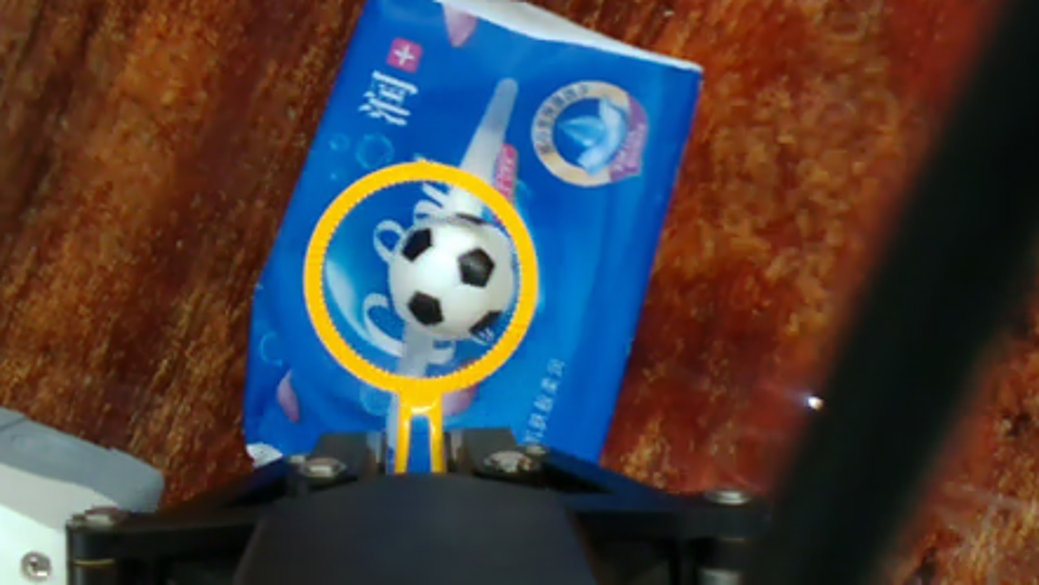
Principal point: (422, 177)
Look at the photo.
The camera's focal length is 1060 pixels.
**Question:** Please provide the camera-relative position of the blue pack as an (x, y, z) triple in meters, using the convention x right, y down, z forward.
**Answer:** (0.015, -0.027, 0.294)

**Question:** Determine the 3D coordinates of the ball in the camera frame, defined as x right, y down, z forward, and express them in meters.
**Answer:** (0.008, 0.028, 0.278)

